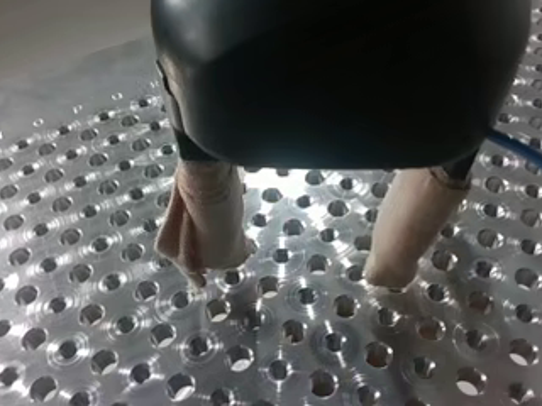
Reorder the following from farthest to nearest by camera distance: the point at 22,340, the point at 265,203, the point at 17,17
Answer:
the point at 17,17
the point at 265,203
the point at 22,340

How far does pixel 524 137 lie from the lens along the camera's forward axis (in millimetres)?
221

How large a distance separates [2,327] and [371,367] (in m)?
0.129

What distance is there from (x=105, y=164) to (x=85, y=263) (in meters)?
0.054

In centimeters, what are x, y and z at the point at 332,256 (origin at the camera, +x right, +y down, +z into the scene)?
(2.3, 2.0, 19.0)

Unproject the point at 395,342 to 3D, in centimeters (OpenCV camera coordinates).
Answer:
(4.0, 4.5, 16.4)

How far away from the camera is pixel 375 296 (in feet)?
0.578

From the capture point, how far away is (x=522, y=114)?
0.758ft

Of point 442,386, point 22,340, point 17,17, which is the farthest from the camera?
point 17,17

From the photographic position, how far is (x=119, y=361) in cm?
17.1

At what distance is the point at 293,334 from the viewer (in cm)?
17.0

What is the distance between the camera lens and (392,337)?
0.166 m

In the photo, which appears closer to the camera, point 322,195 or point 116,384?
point 116,384

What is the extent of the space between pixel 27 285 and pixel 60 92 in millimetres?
123

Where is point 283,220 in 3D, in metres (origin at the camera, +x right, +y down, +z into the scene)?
(0.005, 0.007, 0.204)

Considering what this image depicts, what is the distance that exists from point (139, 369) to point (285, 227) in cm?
7.4

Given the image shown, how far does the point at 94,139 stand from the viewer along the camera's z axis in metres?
0.249

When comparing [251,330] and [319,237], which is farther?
[319,237]

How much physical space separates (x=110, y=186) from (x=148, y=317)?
7.3 centimetres

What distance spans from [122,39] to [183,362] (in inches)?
8.40

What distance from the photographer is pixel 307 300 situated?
0.178 meters

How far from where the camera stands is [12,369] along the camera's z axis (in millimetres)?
173

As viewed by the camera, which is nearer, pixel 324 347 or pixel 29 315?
pixel 324 347
